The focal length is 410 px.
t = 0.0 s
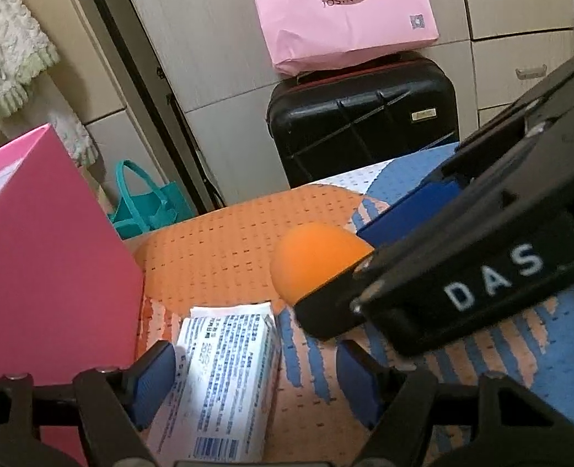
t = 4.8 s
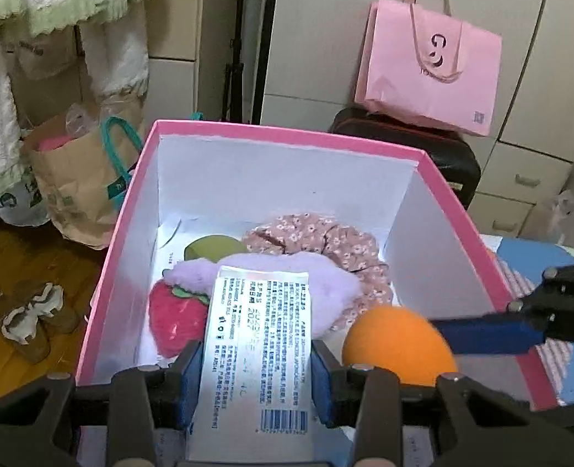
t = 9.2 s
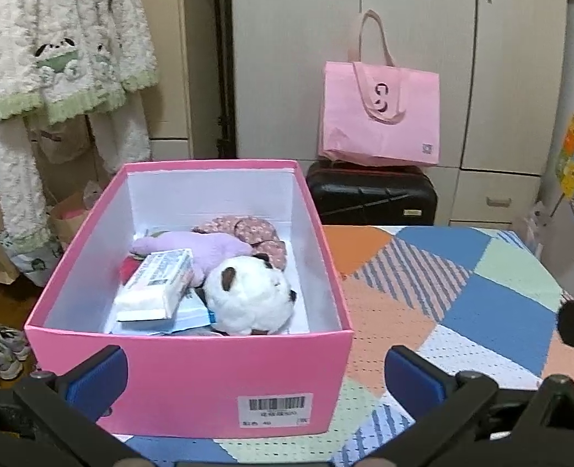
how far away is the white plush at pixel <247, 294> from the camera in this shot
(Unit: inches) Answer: Approx. 13.1 in
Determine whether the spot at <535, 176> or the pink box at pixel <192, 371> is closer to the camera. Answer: The pink box at pixel <192, 371>
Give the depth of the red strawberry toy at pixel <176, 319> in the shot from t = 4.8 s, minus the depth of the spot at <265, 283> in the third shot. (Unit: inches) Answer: -4.0 in
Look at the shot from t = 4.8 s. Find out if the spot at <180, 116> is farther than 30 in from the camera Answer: Yep
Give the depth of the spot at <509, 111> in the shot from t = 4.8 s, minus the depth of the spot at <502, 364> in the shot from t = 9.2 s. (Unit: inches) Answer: 25.5 in
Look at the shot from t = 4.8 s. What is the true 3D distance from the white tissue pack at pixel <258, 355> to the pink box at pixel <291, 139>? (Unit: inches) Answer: Approx. 7.2 in
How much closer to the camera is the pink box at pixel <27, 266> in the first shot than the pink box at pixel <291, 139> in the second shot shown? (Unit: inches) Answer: 6.3 in
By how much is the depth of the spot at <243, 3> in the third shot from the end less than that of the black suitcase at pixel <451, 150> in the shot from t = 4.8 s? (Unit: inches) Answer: 5.2 in
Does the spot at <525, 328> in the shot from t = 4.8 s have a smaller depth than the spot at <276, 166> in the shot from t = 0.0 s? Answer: Yep
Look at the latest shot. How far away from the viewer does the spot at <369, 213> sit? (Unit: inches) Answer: Approx. 40.8 in
